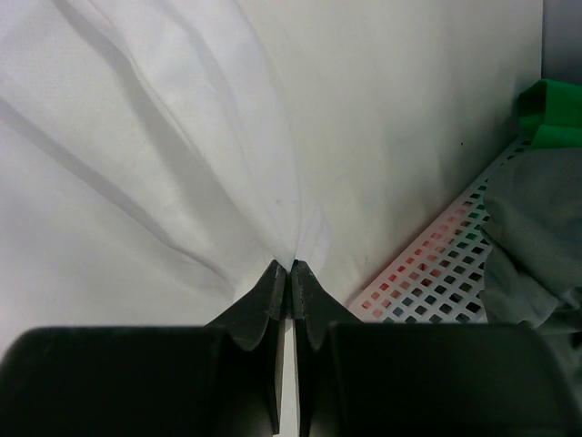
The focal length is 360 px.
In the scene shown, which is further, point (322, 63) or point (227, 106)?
point (322, 63)

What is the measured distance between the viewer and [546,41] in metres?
0.32

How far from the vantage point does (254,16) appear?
0.17m

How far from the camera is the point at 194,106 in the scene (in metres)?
0.17

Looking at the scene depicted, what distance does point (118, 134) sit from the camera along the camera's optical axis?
6.41 inches

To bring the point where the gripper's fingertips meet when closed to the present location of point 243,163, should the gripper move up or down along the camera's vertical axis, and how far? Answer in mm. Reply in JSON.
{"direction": "up", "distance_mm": 51}

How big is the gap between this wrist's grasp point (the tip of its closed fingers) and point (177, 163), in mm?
82

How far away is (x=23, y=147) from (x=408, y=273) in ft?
0.85

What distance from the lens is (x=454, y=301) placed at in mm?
244

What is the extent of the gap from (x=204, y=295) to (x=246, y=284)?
0.099ft

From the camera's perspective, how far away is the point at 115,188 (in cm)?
17.1

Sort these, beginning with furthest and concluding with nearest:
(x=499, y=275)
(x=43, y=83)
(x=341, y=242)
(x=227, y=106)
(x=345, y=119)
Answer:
(x=341, y=242)
(x=345, y=119)
(x=499, y=275)
(x=227, y=106)
(x=43, y=83)

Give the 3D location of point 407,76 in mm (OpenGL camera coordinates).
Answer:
(82, 96, -244)

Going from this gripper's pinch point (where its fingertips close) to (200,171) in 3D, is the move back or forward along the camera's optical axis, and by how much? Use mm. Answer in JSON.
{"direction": "forward", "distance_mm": 42}

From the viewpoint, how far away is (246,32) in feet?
0.58

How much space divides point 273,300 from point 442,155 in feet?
0.84

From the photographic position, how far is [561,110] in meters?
0.26

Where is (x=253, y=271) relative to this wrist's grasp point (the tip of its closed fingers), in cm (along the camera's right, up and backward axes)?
(-2.3, -1.6, -9.1)

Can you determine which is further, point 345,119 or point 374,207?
point 374,207

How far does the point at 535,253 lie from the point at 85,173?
237mm

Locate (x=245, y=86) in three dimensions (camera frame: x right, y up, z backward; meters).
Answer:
(-0.022, 0.068, -0.186)

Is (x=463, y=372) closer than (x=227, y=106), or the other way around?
(x=463, y=372)

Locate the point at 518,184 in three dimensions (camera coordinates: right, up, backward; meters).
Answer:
(0.139, 0.020, -0.214)

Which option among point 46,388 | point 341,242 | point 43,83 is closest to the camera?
point 46,388

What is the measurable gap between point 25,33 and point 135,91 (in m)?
0.04

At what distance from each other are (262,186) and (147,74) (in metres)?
0.08

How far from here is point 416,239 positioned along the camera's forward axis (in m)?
0.31
